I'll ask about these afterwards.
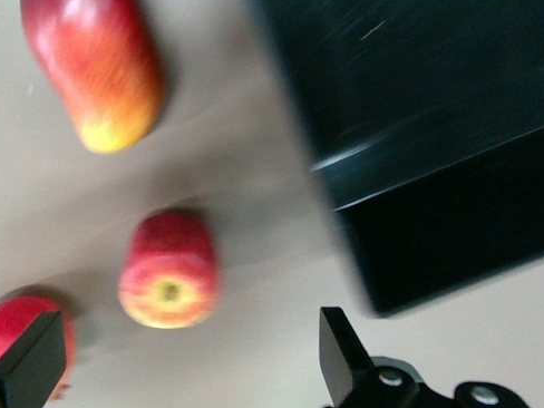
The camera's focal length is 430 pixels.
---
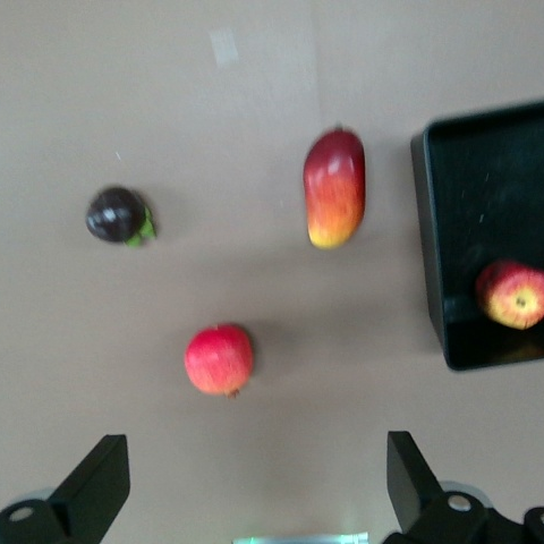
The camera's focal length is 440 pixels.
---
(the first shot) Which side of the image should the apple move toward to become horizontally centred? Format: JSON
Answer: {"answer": "right"}
